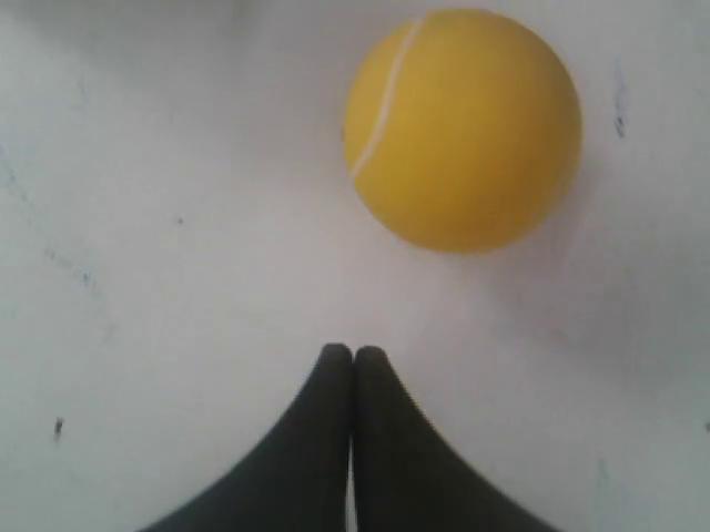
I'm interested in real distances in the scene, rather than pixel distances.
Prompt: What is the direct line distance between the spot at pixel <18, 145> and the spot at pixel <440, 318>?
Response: 13.8 centimeters

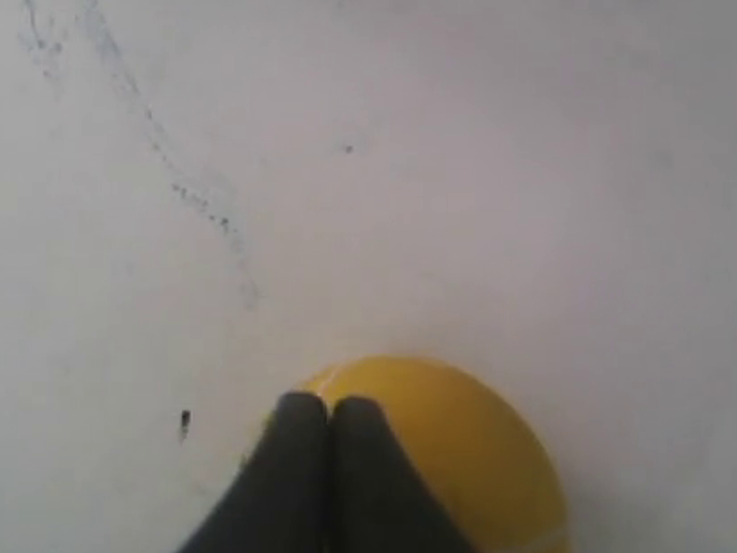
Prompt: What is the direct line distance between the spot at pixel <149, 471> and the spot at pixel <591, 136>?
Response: 11.9 centimeters

